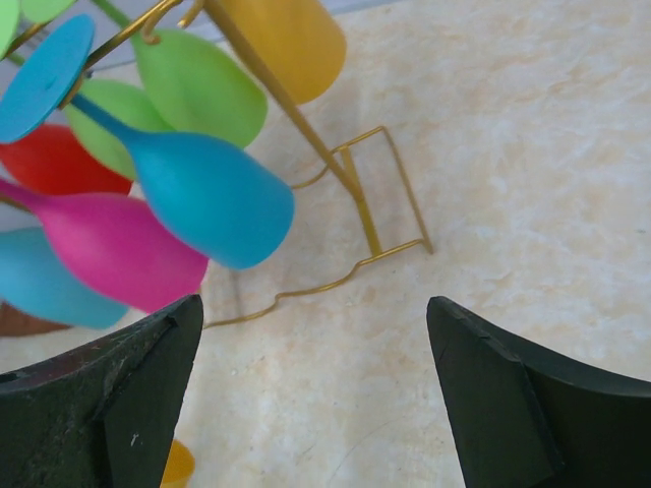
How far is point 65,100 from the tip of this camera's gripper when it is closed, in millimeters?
148

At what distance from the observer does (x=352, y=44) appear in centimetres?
57.6

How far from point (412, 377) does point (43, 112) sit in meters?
0.37

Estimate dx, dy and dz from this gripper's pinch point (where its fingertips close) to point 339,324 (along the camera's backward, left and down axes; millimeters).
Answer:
(-310, -20, 69)

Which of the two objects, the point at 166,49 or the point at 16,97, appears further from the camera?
the point at 166,49

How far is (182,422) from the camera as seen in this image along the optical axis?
50.4cm

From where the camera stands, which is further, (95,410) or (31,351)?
(31,351)

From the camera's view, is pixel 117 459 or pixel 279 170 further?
pixel 279 170

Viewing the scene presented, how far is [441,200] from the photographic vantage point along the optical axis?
45.3 cm

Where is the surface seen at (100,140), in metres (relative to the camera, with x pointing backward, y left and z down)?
(-0.329, 0.187, -0.089)

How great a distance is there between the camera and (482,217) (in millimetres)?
429

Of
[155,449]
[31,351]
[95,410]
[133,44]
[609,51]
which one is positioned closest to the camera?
[95,410]

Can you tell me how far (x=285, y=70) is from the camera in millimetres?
308

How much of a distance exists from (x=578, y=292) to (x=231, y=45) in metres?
0.36

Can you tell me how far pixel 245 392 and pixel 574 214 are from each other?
1.354 ft

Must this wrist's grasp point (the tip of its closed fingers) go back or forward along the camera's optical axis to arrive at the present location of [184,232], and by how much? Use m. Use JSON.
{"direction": "forward", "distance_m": 0.110}

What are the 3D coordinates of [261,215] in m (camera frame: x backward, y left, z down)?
(-0.278, 0.044, -0.022)

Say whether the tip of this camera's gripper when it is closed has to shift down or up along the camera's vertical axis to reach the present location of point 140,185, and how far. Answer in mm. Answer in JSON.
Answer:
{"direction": "up", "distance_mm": 59}

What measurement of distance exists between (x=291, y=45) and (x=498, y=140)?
270 mm

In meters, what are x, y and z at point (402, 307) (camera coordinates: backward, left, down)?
(-0.435, -0.084, 0.066)

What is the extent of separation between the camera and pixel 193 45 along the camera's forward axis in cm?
30.3

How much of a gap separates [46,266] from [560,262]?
44.9cm

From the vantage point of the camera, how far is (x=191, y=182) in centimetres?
24.2

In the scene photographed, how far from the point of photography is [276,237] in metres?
0.29

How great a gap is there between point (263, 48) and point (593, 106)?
0.35 m

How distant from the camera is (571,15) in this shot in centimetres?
45.6

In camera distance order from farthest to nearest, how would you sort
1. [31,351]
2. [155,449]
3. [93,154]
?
1. [31,351]
2. [93,154]
3. [155,449]
